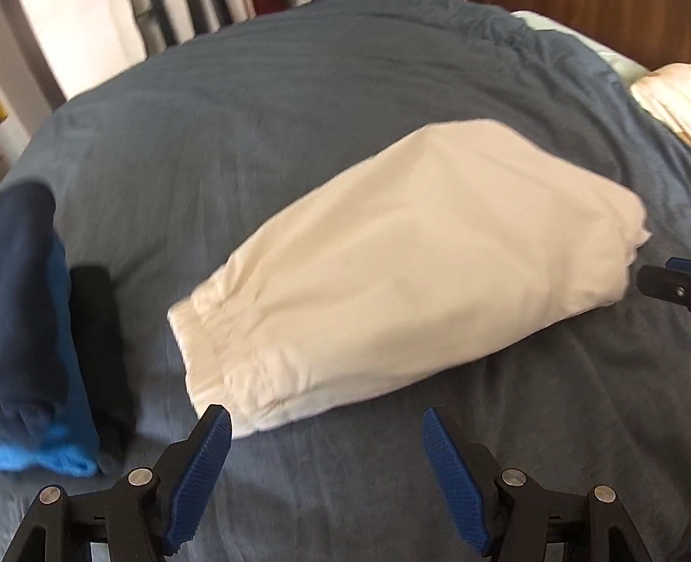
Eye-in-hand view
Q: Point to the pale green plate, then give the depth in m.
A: There isn't a pale green plate in this view.
